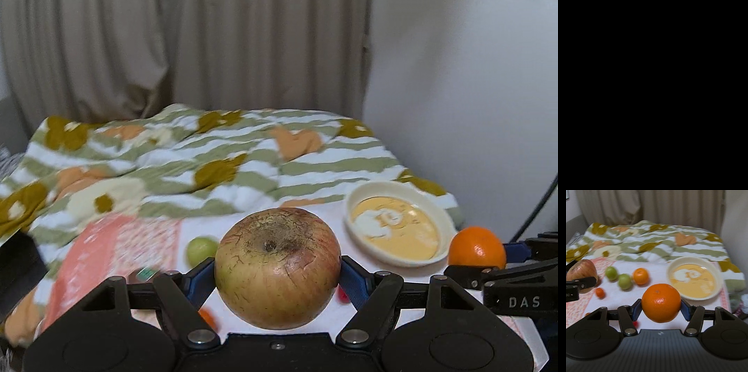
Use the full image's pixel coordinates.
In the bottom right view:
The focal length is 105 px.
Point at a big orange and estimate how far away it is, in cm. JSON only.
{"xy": [661, 303], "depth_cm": 11.2}
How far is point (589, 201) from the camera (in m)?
1.014
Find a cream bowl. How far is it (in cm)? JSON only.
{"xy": [718, 279], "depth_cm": 32.5}
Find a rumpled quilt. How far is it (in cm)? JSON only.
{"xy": [645, 246], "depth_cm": 84.5}
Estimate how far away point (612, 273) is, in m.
0.352
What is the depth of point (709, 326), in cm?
23.4
